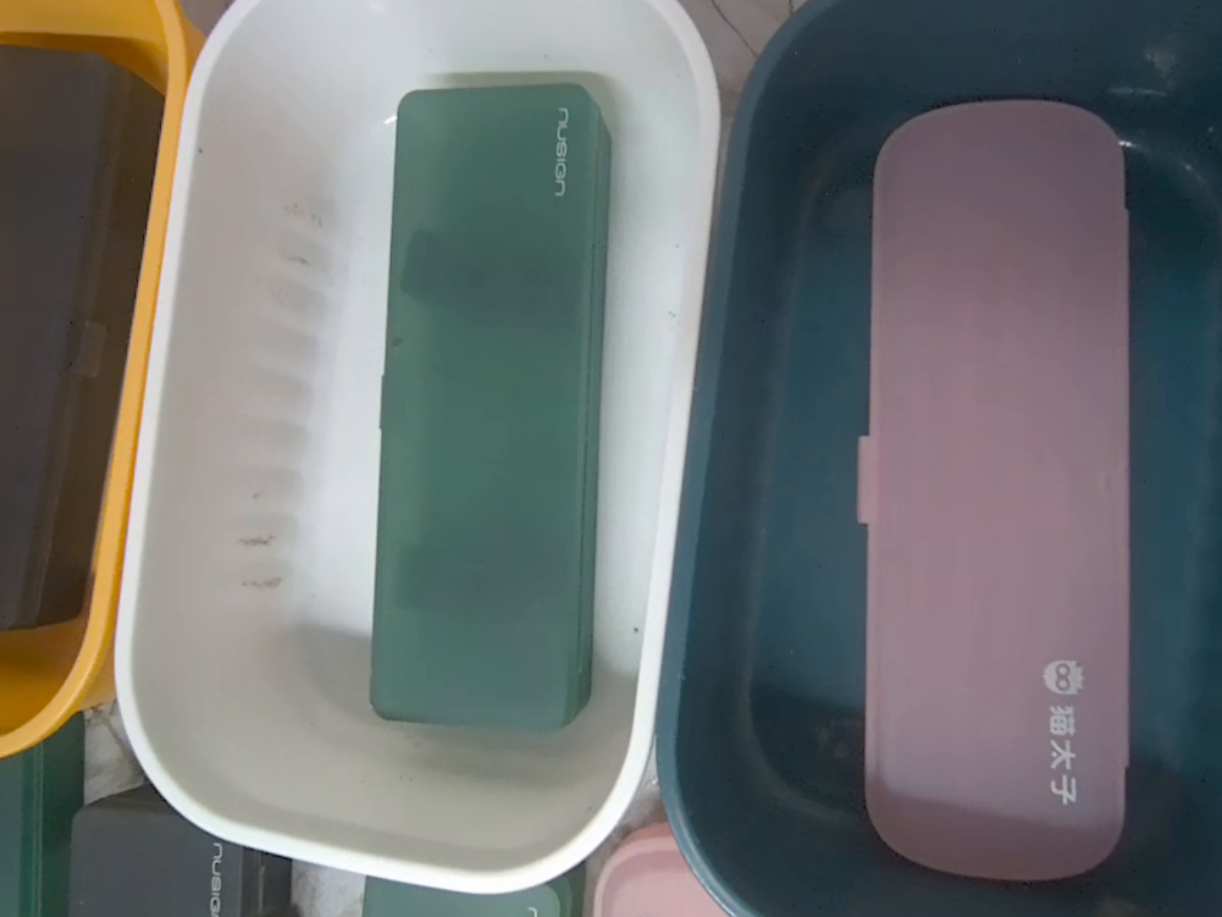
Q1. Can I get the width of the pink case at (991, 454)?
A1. approximately 7.6 cm

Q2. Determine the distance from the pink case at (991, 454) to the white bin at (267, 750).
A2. approximately 24.0 cm

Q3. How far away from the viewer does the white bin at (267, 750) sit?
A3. approximately 26.1 cm

